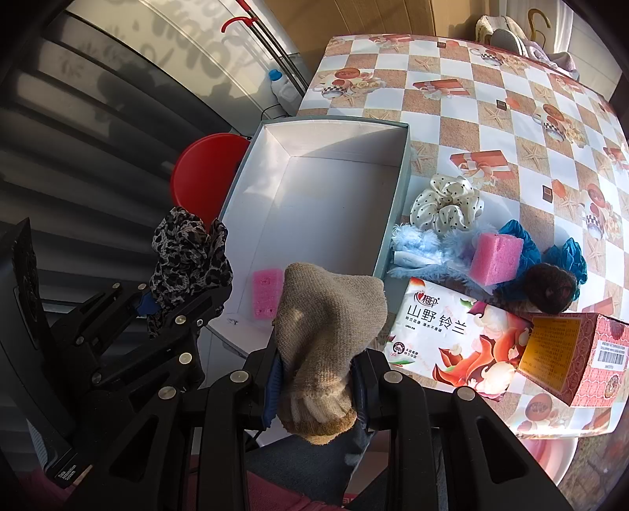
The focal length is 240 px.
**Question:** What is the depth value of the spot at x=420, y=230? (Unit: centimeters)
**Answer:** I'd say 24.5 cm.

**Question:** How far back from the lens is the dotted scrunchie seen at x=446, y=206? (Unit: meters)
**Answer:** About 0.265 m.

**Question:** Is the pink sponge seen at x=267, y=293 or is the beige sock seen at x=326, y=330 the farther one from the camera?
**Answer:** The pink sponge is further away.

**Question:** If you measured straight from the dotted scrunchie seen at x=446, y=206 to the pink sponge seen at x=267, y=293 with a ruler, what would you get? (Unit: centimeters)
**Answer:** Roughly 26.4 cm.

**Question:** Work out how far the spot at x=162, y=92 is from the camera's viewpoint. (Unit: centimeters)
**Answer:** Roughly 69.4 cm.

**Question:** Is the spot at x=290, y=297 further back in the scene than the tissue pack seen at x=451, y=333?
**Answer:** No

